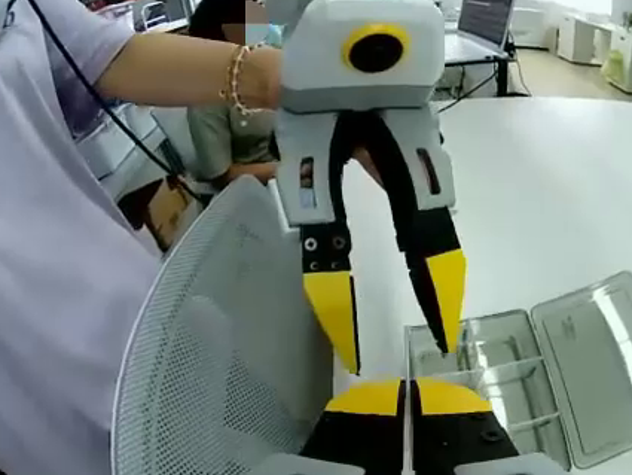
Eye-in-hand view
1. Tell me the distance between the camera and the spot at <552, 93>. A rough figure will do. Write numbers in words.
Two hundred thirteen centimetres
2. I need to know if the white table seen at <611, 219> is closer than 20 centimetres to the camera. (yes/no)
No
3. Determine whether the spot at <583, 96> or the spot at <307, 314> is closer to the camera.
The spot at <307, 314>
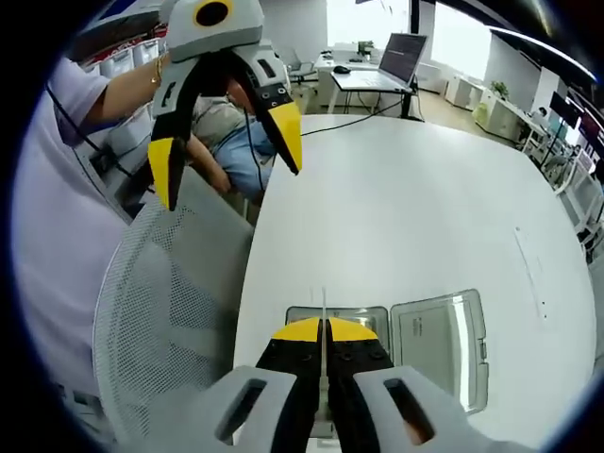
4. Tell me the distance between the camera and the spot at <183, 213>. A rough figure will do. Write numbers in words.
Twenty-three centimetres
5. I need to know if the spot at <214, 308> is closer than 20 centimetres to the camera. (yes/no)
No
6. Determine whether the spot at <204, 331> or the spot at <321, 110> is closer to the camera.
The spot at <204, 331>
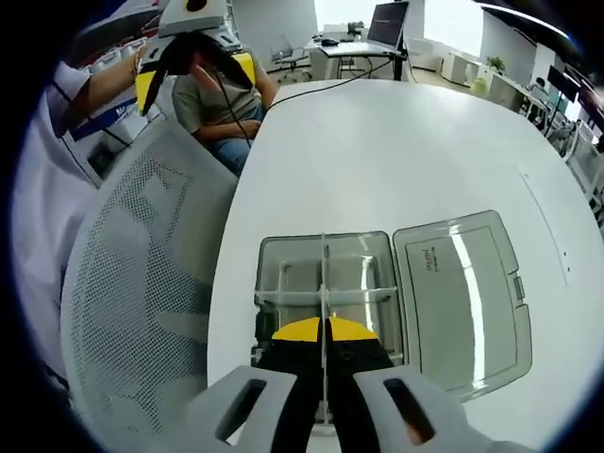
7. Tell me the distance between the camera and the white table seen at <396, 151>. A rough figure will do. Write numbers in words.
Thirty centimetres
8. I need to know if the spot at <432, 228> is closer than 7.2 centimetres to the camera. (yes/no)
No
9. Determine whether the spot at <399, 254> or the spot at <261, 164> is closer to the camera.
The spot at <399, 254>
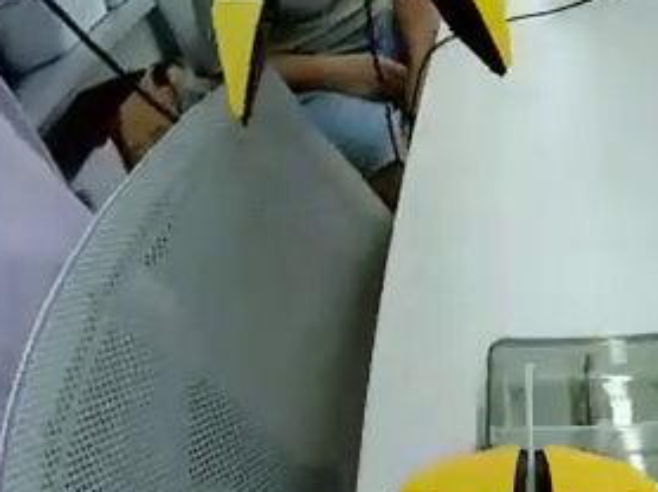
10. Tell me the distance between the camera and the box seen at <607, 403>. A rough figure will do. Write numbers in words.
Twenty-three centimetres
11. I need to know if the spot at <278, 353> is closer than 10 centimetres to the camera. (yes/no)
No
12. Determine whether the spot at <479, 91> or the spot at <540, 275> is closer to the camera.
The spot at <540, 275>
